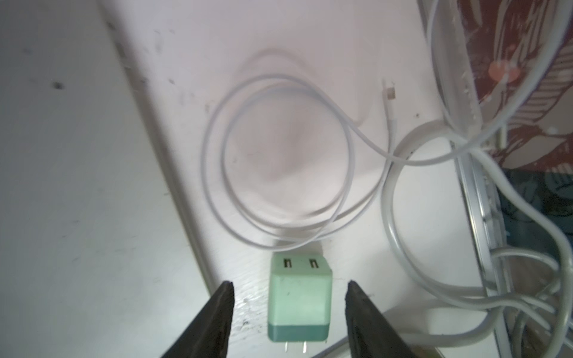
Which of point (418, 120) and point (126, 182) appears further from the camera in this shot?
point (418, 120)

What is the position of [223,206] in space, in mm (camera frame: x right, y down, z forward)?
(-42, 18, 136)

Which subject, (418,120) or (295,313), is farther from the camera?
(418,120)

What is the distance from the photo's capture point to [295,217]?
5.62 inches

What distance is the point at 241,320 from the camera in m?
0.15

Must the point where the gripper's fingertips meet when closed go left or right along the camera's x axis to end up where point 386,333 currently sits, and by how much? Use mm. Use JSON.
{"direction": "right", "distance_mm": 32}

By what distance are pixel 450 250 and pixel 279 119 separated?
0.16 meters

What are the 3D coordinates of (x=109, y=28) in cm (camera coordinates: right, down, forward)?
(-10.4, -8.1, 11.7)

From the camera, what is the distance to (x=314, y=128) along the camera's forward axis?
0.14 metres

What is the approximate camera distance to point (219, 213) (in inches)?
5.35

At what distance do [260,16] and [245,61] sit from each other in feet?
0.09

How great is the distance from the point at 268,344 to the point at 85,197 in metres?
0.16

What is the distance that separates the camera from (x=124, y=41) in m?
0.12

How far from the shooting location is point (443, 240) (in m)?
0.15

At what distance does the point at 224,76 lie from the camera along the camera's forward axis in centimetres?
12.8

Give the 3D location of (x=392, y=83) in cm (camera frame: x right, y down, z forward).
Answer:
(7.3, -6.0, 13.8)

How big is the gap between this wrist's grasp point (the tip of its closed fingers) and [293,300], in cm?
3.0

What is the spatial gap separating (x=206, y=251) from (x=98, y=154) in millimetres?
84

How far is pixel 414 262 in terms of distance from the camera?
0.514ft

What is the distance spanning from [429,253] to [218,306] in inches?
6.20

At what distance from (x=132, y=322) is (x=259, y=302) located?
0.276 ft

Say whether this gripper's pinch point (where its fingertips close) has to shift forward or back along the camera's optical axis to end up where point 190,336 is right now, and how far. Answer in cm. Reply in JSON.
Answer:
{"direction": "back", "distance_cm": 3.2}

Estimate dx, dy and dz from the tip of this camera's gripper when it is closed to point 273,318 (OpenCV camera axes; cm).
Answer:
(-0.8, 2.7, 2.4)

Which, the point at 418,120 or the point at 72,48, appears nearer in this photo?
the point at 72,48

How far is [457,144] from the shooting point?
0.14 metres
